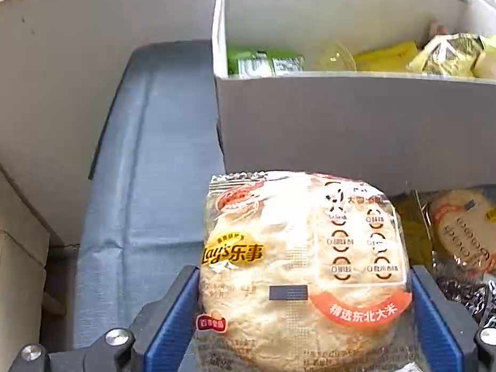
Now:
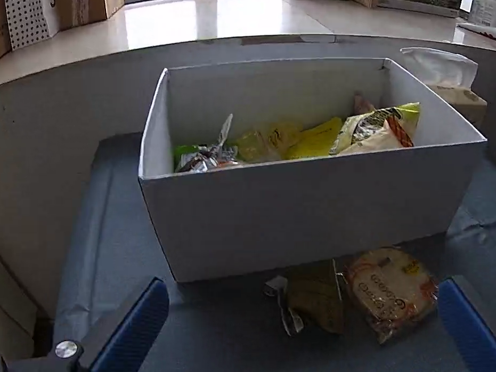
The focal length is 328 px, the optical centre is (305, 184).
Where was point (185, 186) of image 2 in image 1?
[276, 90]
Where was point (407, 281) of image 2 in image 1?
[490, 229]
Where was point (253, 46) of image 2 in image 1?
out of view
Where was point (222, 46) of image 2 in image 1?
out of view
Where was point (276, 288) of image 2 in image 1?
hidden
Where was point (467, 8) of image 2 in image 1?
out of view
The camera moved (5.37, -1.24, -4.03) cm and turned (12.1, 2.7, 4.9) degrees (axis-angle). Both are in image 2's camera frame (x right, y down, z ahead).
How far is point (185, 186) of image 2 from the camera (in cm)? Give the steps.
In image 1: (276, 90)
Lens distortion: too large to triangulate
Depth: about 20.4 cm
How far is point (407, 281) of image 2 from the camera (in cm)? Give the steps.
In image 1: (490, 229)
Lens distortion: too large to triangulate
Depth: about 26.8 cm
